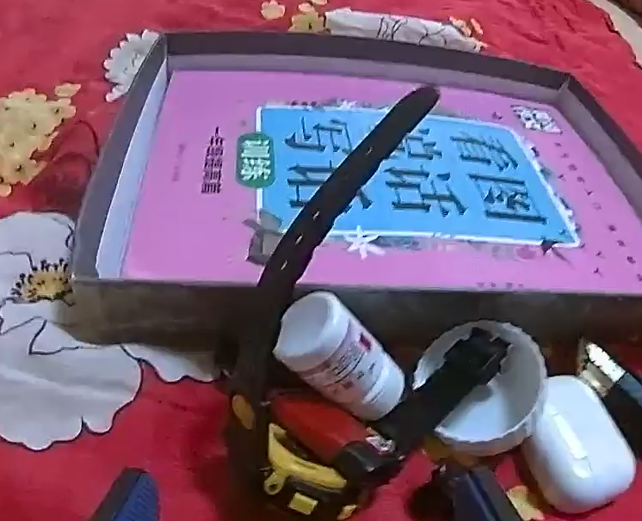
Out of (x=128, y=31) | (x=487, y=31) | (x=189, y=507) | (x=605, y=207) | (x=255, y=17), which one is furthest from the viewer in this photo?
(x=487, y=31)

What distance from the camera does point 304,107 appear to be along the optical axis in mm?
316

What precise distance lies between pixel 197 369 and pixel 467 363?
9.9 centimetres

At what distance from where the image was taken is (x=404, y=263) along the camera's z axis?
0.232 meters

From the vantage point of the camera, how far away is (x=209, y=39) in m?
0.329

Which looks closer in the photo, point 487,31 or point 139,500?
point 139,500

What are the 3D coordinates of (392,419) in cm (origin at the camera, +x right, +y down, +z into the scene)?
(2.6, 5.6, 17.9)

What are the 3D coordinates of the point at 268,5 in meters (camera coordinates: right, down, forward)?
(-0.044, -0.224, 0.422)

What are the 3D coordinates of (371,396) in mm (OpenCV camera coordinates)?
(17, 46, 176)

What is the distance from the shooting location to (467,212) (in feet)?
0.863

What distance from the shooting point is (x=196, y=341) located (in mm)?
192

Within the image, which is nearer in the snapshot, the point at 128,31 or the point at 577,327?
the point at 577,327

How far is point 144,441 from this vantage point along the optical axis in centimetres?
16.0

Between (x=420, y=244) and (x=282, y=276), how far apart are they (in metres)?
0.122

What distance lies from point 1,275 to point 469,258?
8.20 inches

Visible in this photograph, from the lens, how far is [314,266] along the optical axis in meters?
0.225

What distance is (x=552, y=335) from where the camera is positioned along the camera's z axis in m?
0.211

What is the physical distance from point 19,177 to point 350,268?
197mm

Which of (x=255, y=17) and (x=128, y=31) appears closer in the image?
(x=128, y=31)

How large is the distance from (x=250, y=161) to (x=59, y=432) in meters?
0.168

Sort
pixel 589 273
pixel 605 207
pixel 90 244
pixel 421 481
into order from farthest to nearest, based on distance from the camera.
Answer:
pixel 605 207
pixel 589 273
pixel 90 244
pixel 421 481

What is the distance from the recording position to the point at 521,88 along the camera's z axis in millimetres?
367

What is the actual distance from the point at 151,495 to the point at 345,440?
6.7 cm
